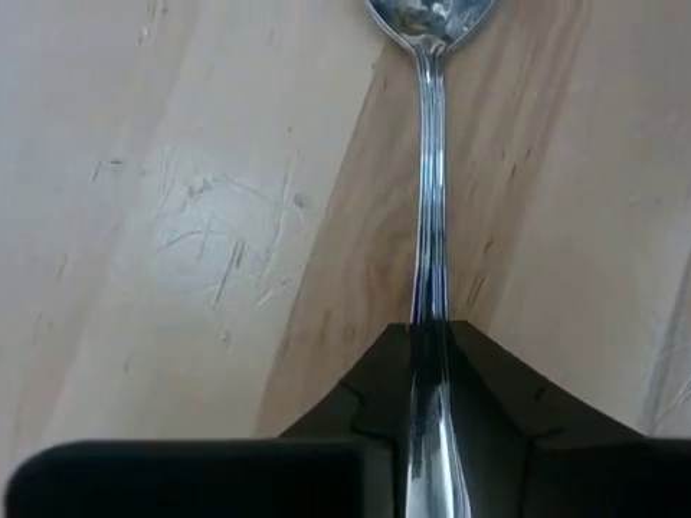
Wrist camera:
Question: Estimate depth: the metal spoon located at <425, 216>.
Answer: 10.5 centimetres

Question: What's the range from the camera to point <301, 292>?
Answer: 10.7 centimetres

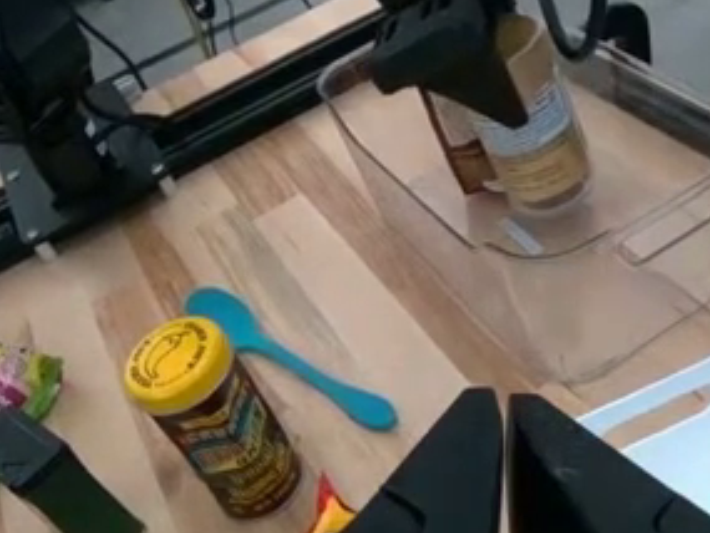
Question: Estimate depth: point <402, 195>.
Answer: 50.9 centimetres

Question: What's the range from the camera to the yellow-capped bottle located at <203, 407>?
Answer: 36.9 centimetres

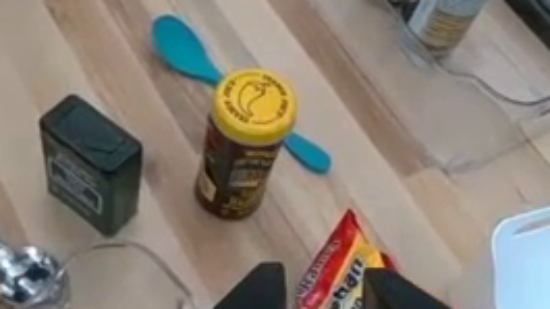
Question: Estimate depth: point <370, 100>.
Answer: 55.8 centimetres

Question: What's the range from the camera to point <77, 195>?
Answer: 42.5 centimetres

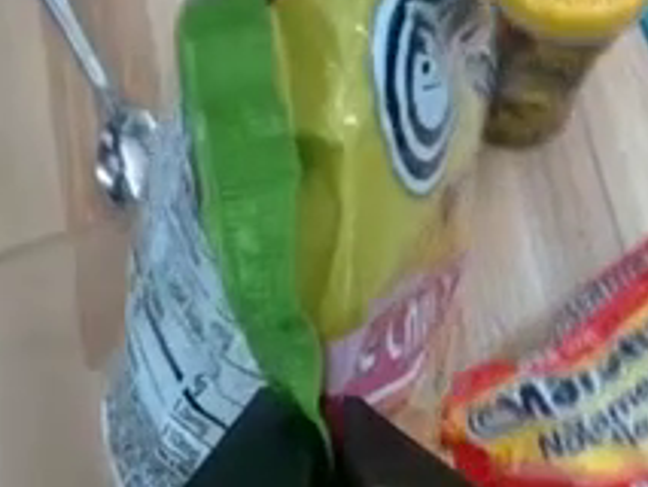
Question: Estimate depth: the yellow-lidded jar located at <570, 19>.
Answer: 29.9 centimetres

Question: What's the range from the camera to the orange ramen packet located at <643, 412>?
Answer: 31.2 centimetres

